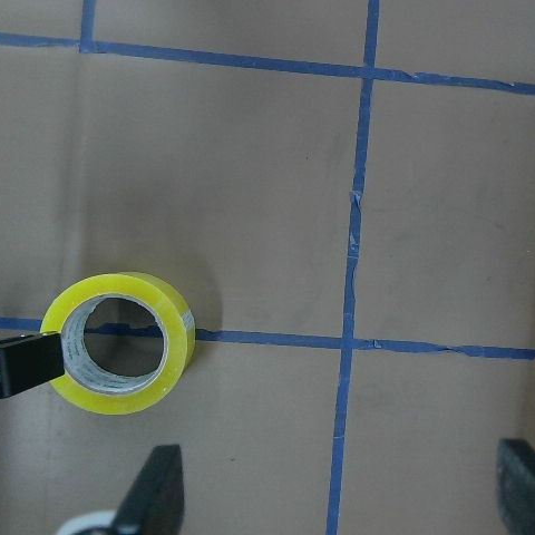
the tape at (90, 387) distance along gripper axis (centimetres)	23.5
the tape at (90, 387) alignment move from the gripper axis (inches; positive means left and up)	[6.8, -2.2]
